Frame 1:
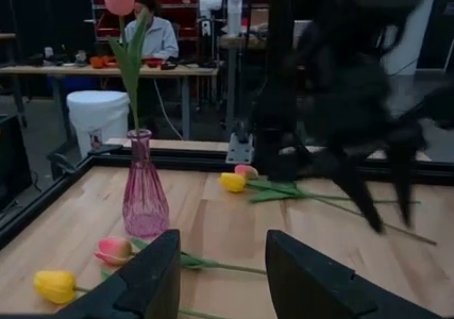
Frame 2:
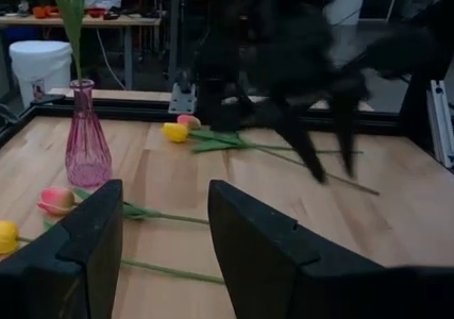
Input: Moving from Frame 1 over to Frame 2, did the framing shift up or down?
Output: Down
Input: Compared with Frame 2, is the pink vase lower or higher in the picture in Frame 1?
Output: Lower
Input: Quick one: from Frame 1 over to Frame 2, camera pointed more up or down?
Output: Down
